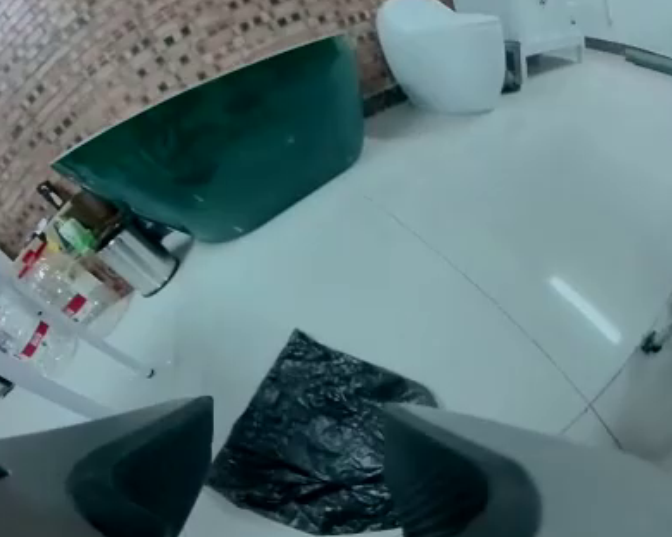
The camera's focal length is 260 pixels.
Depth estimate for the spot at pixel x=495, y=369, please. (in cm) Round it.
42 centimeters

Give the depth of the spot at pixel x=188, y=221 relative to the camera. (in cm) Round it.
88 centimeters

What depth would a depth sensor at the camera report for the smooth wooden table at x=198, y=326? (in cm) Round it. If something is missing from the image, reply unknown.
unknown

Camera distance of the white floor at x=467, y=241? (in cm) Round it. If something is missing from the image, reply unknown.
64 centimeters

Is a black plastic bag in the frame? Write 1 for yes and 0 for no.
1

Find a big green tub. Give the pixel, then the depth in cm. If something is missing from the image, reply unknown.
x=235, y=155, 78 centimeters

